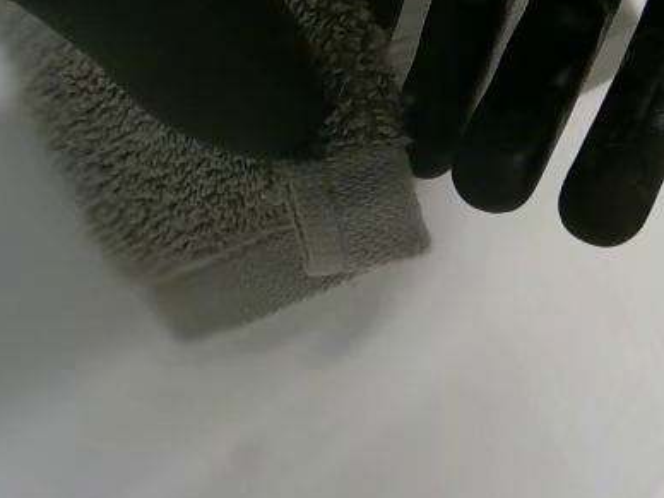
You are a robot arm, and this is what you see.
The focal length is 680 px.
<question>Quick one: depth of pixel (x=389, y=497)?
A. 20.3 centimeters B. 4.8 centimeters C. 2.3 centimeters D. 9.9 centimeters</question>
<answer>A. 20.3 centimeters</answer>
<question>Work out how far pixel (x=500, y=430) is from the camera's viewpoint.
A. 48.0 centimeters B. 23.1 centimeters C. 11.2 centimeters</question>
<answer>B. 23.1 centimeters</answer>
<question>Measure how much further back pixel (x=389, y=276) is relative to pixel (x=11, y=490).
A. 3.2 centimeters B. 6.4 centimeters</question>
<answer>B. 6.4 centimeters</answer>
